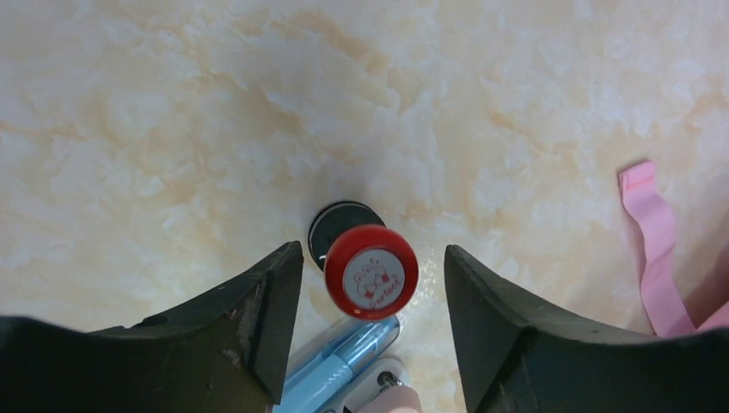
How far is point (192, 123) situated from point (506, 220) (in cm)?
18.2

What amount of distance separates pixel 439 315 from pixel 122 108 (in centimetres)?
20.1

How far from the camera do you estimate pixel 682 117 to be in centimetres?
24.2

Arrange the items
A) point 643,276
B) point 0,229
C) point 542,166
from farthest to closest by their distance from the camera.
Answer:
point 643,276 → point 542,166 → point 0,229

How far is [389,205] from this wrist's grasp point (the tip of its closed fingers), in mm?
63

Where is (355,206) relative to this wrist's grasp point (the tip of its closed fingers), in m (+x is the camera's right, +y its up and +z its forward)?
(-0.008, 0.020, 0.043)

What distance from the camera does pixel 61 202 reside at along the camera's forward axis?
0.570 feet

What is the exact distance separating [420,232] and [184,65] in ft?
0.489

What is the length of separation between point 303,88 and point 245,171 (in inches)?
2.04

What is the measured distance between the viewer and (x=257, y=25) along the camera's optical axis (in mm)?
182

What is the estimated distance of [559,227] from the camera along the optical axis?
0.765 ft

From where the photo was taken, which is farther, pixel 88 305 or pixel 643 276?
pixel 643 276

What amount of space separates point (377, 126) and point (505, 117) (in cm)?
7.7

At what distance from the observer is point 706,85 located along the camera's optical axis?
0.796 feet

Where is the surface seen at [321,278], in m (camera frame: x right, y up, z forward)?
(-0.027, -0.040, 0.205)

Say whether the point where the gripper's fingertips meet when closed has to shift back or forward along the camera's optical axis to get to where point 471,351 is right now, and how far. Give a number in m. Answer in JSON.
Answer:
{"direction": "back", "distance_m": 0.042}

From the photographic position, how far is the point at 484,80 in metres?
0.210

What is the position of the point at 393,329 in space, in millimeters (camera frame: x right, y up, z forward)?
(13, -69, 207)

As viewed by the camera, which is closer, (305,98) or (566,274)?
(305,98)

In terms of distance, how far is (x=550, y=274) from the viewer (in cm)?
23.6

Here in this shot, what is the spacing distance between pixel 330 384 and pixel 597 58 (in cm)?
24.5

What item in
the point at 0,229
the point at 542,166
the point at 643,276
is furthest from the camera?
the point at 643,276

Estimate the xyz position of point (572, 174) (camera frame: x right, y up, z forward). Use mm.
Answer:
(126, 20, 230)

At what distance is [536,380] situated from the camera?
0.213ft

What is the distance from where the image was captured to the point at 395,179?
0.678 feet

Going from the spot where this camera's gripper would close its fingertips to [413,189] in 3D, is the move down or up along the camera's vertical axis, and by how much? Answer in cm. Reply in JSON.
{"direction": "up", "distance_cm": 2.9}

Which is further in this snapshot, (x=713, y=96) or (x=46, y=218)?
(x=713, y=96)
